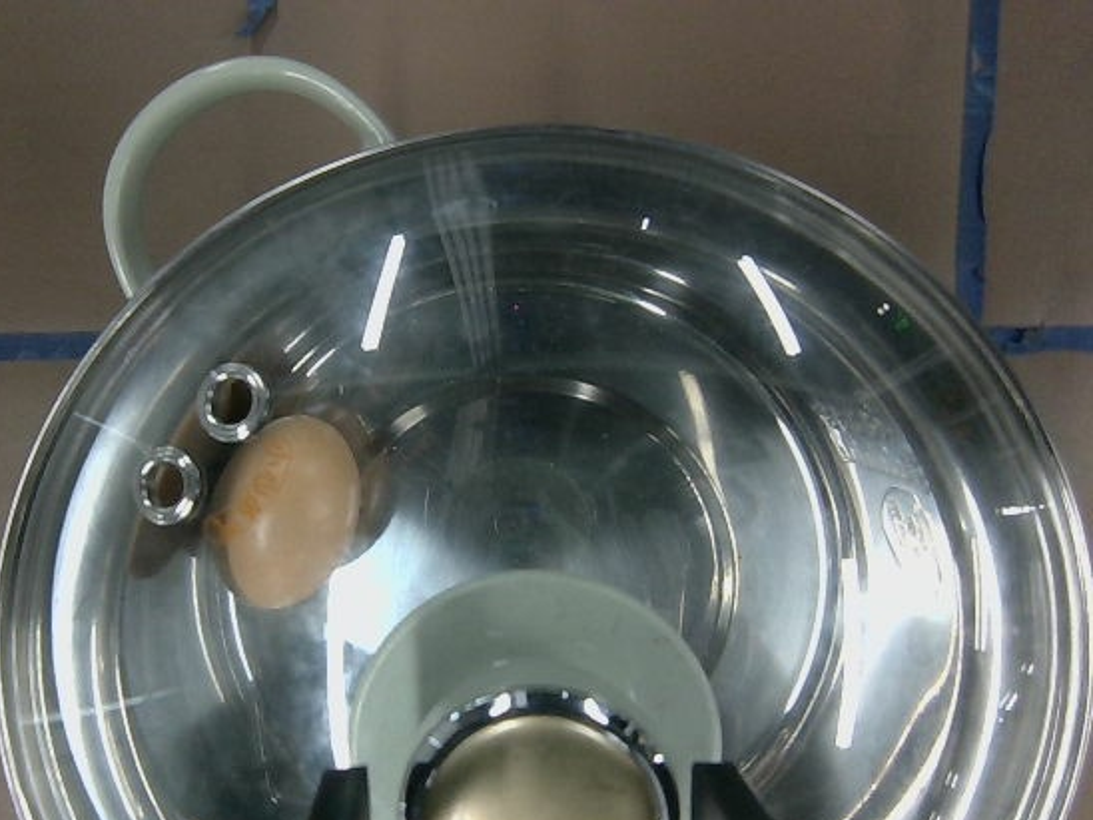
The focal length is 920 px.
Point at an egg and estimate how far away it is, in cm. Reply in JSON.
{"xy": [280, 527], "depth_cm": 25.8}
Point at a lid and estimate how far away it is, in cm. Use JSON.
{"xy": [744, 394], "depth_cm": 25.6}
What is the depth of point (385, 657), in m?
0.169
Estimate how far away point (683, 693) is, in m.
0.167
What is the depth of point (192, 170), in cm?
32.1
